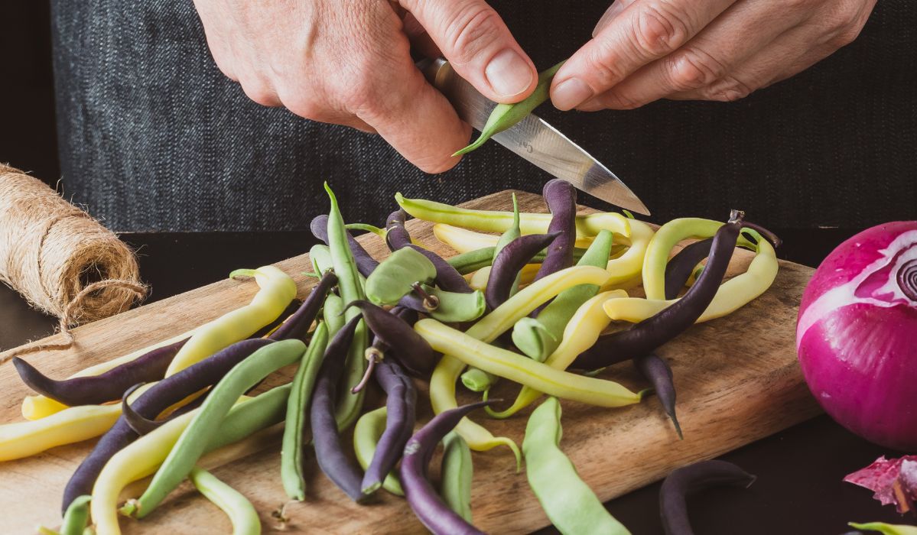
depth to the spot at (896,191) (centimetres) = 80.8
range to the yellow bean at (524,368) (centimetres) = 54.9
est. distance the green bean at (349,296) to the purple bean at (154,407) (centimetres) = 10.0
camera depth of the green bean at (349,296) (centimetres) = 59.9
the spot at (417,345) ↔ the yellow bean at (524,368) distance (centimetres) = 4.3
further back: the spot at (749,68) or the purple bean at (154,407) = spot at (749,68)
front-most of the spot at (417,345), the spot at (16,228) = spot at (417,345)
